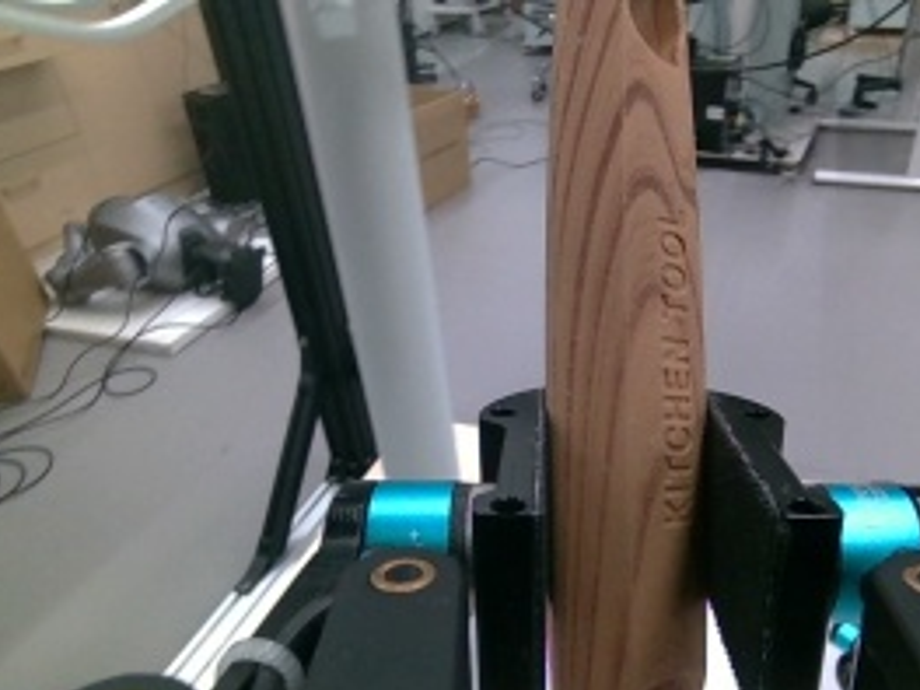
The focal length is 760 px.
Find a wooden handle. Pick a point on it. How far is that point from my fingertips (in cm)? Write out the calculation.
Where the fingertips would meet: pixel (618, 463), depth: about 11.2 cm
Wooden handle: pixel (624, 390), depth: about 9.3 cm
Forward = object depth - fingertip depth = 9.3 - 11.2 = -1.9 cm
Right of the fingertips: about -0.1 cm
Down from the fingertips: about -1.0 cm
Distance = sqrt(forward^2 + right^2 + down^2) = sqrt((-1.9)^2 + (-0.1)^2 + (-1.0)^2) = 2.1 cm
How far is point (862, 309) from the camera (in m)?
2.050
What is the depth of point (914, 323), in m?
1.982
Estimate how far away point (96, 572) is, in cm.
139.8
